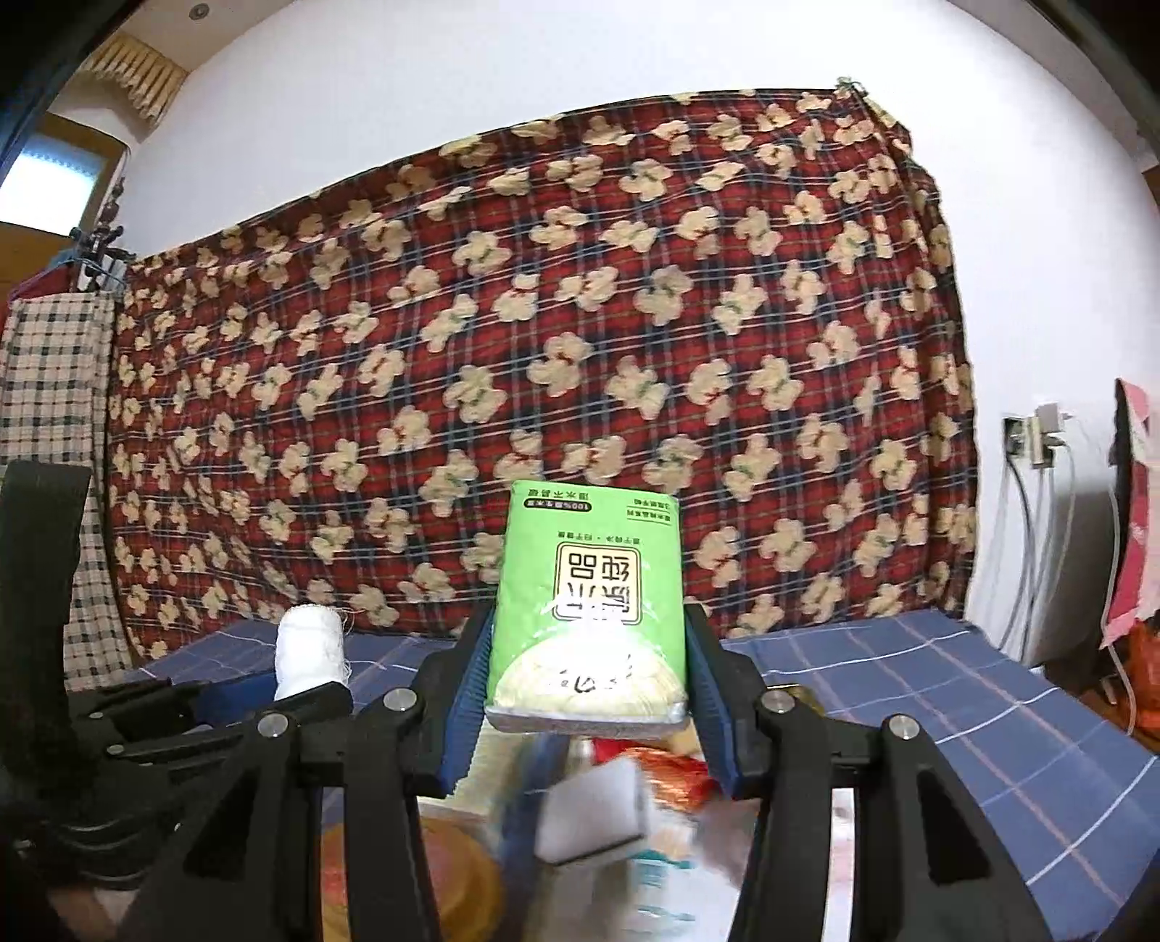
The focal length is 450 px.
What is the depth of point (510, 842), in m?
0.233
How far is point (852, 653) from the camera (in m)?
0.456
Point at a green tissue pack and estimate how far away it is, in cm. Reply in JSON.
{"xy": [589, 616], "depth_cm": 10.4}
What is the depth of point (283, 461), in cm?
54.8
